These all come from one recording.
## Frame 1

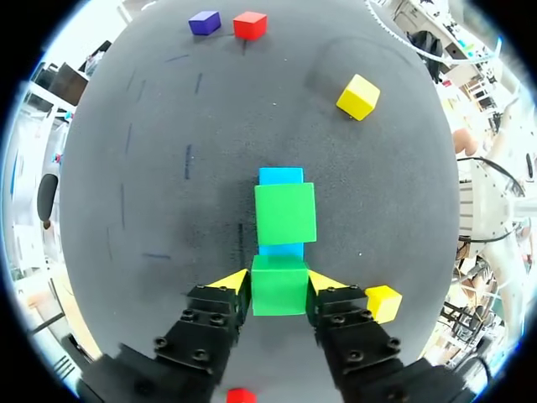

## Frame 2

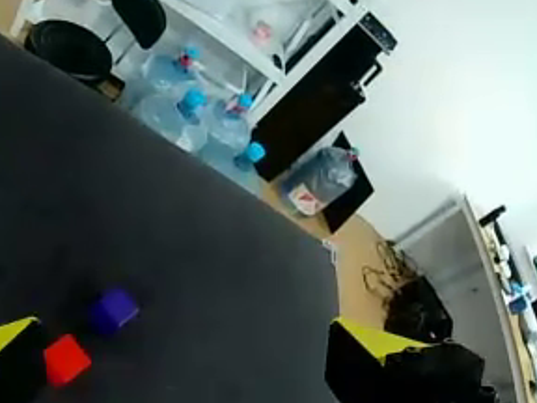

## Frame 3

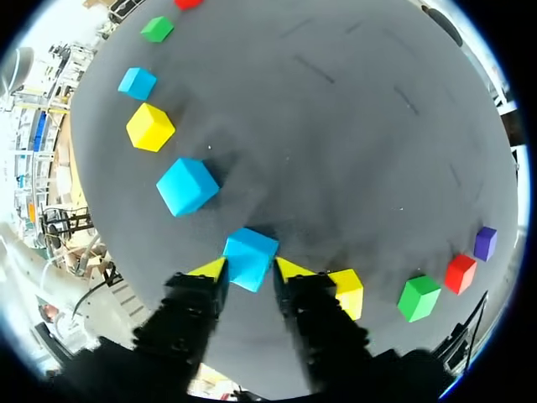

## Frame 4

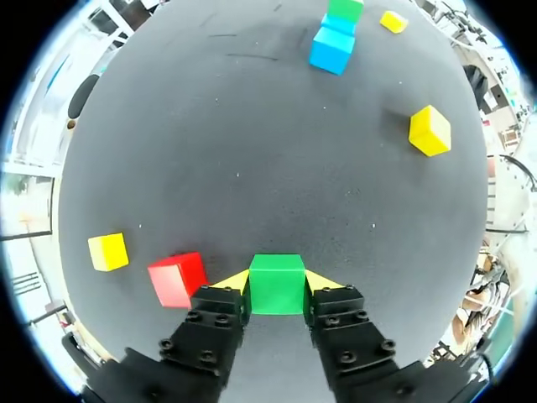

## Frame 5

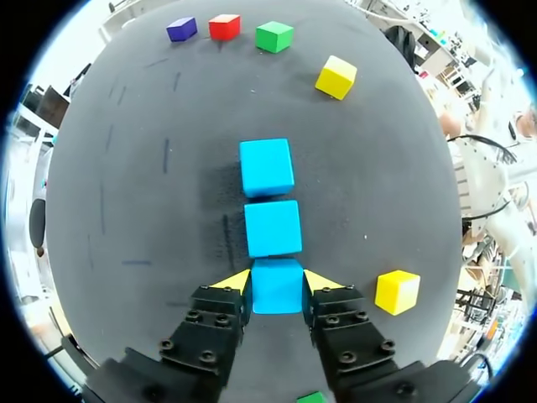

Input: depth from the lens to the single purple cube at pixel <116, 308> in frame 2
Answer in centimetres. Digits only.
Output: 30.9
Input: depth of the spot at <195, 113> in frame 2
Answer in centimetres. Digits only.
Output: 125.4
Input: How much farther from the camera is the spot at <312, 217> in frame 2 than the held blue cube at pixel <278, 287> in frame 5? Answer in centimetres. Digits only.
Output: 215.3
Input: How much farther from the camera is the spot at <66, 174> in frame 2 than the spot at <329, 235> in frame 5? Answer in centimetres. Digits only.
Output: 24.9
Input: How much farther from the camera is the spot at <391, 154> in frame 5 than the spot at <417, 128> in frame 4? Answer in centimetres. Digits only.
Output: 4.5
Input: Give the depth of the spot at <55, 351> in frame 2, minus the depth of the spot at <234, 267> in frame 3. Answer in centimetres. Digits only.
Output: 14.1
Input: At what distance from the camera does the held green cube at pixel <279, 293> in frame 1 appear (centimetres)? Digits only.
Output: 8.6
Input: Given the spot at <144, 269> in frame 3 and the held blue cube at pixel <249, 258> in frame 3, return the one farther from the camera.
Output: spot at <144, 269> in frame 3
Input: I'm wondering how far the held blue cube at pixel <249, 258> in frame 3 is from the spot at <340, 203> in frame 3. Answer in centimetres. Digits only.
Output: 7.3
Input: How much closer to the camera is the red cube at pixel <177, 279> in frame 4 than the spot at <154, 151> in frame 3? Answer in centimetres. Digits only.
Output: 6.2
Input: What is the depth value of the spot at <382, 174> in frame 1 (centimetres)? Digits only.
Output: 15.5
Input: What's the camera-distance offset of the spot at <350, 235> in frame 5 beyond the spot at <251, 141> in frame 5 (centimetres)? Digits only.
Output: 3.2
